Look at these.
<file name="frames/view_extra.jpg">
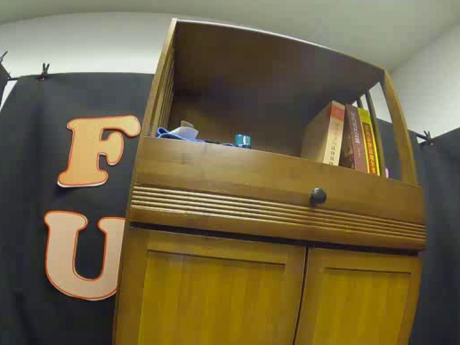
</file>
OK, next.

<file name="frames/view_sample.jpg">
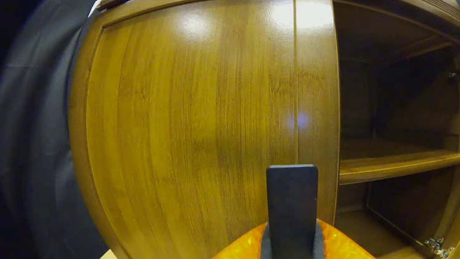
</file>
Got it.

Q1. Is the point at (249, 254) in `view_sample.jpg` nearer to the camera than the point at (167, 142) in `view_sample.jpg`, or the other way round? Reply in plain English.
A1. The point at (249, 254) in `view_sample.jpg` is in front.

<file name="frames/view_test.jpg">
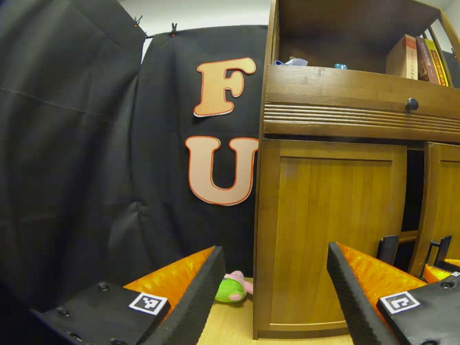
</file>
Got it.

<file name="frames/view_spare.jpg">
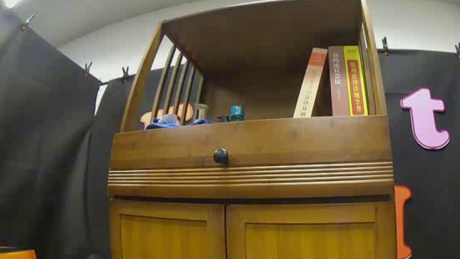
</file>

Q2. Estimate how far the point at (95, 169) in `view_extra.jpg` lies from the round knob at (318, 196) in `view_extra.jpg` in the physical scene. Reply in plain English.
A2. It's about 74.3 cm.

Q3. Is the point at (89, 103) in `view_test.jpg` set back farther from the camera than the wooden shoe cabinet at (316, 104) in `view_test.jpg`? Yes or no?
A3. yes

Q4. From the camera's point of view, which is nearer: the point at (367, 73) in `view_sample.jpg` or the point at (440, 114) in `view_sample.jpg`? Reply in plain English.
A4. That's the point at (440, 114) in `view_sample.jpg`.

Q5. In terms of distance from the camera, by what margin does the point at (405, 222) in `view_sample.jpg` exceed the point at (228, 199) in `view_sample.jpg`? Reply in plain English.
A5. 11.4 cm more distance.

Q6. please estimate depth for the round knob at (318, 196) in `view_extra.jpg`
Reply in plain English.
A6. About 43.6 cm.

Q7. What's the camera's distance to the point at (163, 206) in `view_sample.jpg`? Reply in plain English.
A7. It's roughly 18.0 cm from the lens.

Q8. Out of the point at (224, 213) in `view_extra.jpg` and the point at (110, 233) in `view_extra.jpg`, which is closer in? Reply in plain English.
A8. Should be the point at (224, 213) in `view_extra.jpg`.

